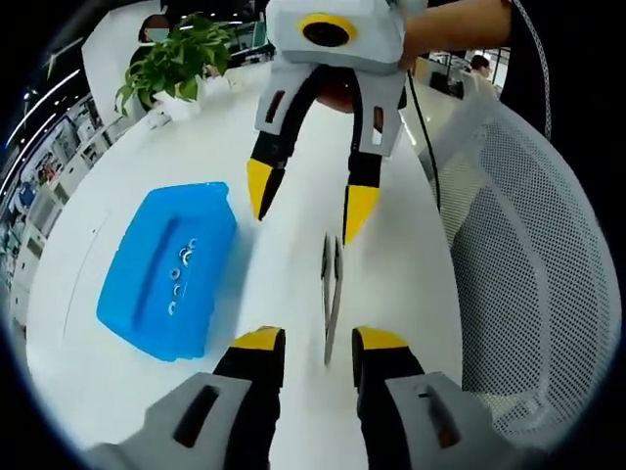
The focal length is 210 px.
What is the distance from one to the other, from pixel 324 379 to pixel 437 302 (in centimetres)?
12.1

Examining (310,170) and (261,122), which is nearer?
(261,122)

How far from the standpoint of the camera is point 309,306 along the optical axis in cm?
16.7

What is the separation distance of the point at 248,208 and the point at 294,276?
0.105 metres

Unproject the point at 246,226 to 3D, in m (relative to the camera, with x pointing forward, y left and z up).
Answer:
(0.217, 0.077, 0.010)

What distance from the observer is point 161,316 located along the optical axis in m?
0.152

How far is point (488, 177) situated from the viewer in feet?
0.640

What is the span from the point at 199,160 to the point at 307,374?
0.360 m

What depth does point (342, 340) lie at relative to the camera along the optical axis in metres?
0.150

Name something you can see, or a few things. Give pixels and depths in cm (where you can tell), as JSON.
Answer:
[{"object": "tweezers", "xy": [333, 284], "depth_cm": 17.8}, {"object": "mesh chair", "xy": [528, 246]}]

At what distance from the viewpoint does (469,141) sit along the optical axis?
0.710ft

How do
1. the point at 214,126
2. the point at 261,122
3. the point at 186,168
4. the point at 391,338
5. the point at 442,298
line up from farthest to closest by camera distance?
the point at 214,126, the point at 186,168, the point at 442,298, the point at 261,122, the point at 391,338

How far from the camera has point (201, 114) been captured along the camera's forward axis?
0.465 meters

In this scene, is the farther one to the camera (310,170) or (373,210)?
(310,170)

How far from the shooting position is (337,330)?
15.5 centimetres

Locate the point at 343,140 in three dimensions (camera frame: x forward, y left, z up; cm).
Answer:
(31.7, -4.4, 15.8)

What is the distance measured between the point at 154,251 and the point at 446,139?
433 millimetres

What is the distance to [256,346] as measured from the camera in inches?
3.21
